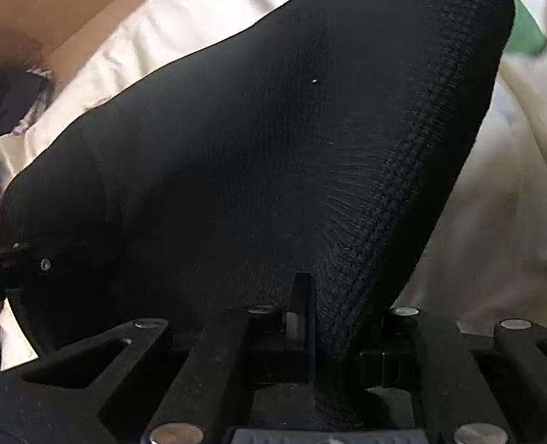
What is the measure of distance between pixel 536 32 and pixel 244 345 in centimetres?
24.2

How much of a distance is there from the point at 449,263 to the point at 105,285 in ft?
0.54

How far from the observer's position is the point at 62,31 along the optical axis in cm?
76.0

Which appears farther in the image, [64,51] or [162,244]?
[64,51]

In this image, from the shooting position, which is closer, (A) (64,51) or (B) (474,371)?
(B) (474,371)

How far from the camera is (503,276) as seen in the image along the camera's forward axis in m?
0.23

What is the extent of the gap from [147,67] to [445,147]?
18.19 inches

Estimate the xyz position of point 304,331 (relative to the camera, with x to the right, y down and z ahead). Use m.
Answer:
(0.006, 0.021, 0.098)

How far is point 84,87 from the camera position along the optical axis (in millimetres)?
612

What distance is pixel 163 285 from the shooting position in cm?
18.8

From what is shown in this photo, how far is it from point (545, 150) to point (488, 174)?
3.2 centimetres

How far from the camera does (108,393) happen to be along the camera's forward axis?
6.9 cm

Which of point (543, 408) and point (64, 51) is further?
point (64, 51)

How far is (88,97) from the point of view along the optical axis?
0.59 metres

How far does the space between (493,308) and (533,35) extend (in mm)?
146

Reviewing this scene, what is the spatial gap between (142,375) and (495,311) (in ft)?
0.65

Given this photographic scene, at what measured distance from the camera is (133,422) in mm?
72

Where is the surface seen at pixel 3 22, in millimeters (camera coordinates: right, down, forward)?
(-458, -312, 728)

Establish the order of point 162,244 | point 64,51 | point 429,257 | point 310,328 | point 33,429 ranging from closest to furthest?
point 33,429
point 310,328
point 162,244
point 429,257
point 64,51

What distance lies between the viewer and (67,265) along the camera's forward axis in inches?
8.65

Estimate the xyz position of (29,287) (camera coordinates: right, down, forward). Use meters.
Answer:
(-0.110, 0.031, 0.214)

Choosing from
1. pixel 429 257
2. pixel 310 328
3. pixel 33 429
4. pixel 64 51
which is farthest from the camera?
pixel 64 51

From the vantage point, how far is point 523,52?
0.796ft
